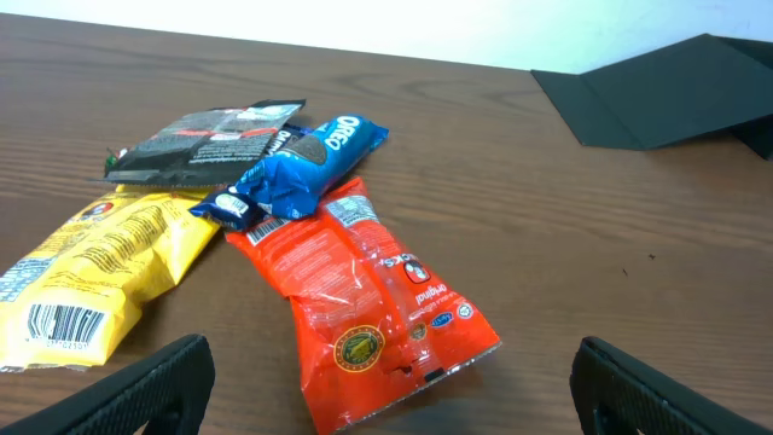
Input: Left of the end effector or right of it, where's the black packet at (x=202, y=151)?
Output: left
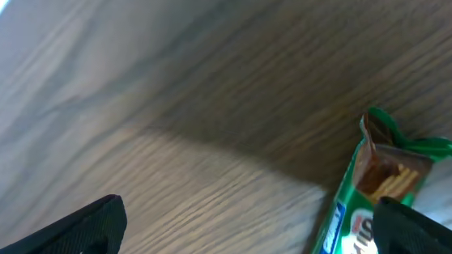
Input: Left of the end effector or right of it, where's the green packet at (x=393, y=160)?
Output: right
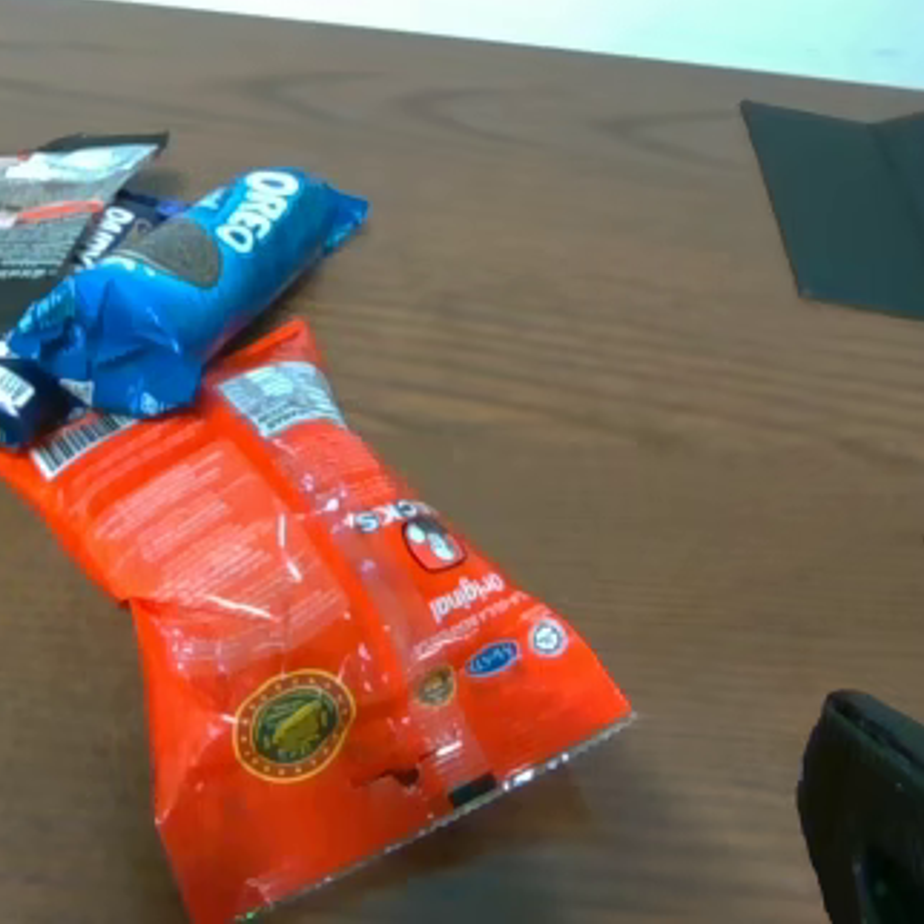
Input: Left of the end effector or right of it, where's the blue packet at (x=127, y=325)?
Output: left
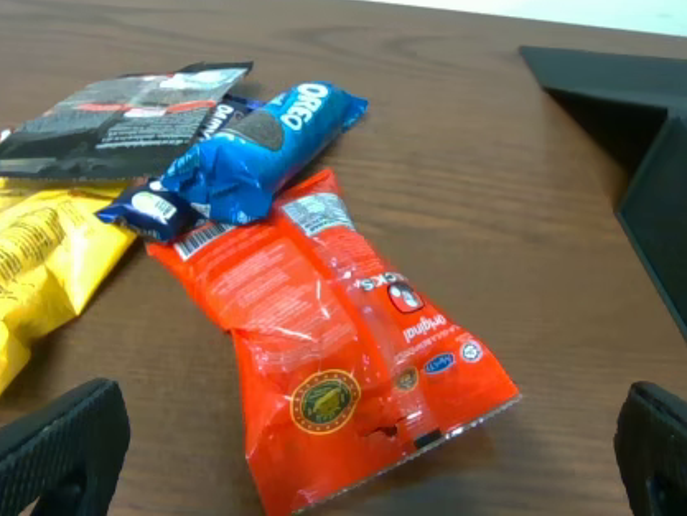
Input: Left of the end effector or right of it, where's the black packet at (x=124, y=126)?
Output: left
